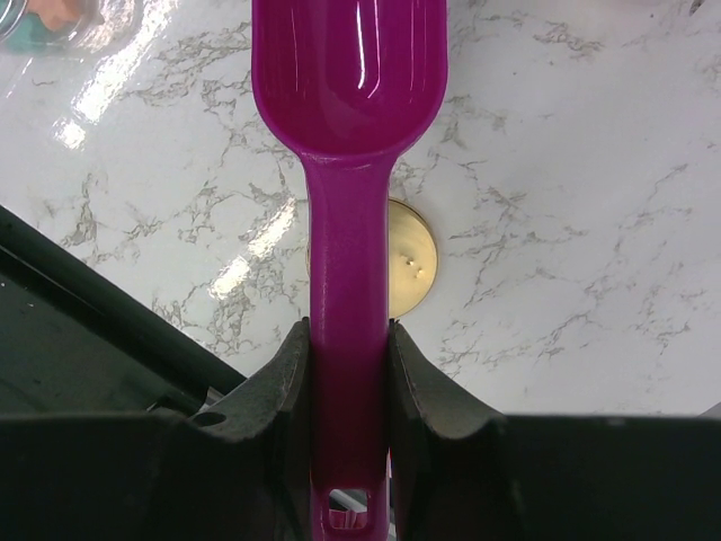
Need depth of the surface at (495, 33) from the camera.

23.9 cm

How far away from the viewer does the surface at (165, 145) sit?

25.3 cm

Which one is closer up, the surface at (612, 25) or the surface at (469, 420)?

the surface at (469, 420)

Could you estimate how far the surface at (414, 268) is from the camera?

28.3 cm

